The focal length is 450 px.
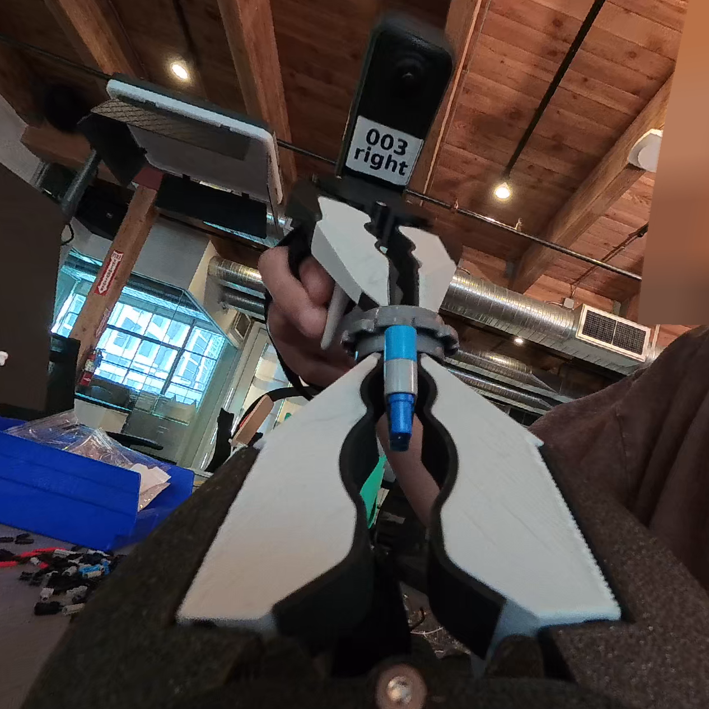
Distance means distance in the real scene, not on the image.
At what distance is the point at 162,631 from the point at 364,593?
2.9cm

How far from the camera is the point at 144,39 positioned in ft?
12.542

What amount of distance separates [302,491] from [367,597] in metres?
0.022

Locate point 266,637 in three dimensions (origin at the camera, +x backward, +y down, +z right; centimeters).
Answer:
(-6.0, 3.9, -1.2)

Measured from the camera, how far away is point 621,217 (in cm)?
351.0

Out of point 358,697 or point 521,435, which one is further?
point 521,435

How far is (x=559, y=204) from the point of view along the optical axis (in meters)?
3.660

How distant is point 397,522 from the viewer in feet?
11.034

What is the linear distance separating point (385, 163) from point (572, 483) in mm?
242

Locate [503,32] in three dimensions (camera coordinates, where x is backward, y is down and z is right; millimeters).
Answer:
(-2639, -1780, 850)

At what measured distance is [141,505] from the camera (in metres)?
0.654

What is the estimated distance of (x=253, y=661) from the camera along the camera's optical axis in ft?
0.190

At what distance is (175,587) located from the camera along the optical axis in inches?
2.65

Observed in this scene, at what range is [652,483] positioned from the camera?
0.316 m

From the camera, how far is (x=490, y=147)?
3394mm

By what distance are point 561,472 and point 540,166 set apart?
383.9 centimetres

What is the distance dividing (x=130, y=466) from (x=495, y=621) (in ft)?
2.267

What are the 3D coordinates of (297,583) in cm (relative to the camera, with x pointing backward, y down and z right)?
(-6.5, 3.4, -0.8)

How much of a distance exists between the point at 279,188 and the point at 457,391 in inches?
36.89
